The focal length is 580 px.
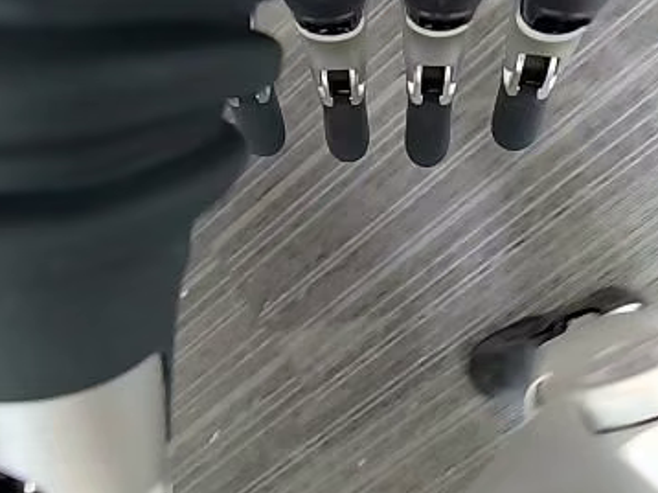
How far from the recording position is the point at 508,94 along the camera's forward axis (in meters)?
0.17

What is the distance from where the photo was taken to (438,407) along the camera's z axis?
1.957 feet

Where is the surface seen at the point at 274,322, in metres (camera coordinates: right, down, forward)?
(-0.059, 0.085, 0.655)

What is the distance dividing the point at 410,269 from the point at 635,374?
35.7 centimetres

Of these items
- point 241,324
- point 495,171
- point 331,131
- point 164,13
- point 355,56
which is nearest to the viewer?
point 164,13

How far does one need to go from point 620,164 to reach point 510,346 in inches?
7.97

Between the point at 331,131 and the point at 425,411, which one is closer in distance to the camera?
the point at 331,131

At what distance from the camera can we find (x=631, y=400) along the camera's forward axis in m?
0.24

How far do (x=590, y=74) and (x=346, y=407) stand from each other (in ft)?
1.38

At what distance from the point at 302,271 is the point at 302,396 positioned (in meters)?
0.14

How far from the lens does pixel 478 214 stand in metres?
0.57

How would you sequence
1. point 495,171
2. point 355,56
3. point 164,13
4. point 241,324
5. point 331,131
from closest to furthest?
point 164,13 → point 355,56 → point 331,131 → point 495,171 → point 241,324

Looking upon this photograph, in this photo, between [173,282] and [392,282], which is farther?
[392,282]

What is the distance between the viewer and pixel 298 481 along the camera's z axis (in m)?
0.65

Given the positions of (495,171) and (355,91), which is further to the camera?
(495,171)

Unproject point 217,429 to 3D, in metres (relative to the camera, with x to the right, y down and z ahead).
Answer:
(-0.126, 0.209, 0.687)

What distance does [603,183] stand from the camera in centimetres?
53.0

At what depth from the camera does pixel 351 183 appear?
61.6 cm

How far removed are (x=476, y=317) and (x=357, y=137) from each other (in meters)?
0.42

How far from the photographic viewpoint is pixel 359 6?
13.0cm

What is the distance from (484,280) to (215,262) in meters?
0.30

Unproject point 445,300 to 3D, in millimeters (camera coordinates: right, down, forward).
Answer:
(120, 56, 587)

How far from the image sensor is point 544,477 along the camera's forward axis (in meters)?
0.20
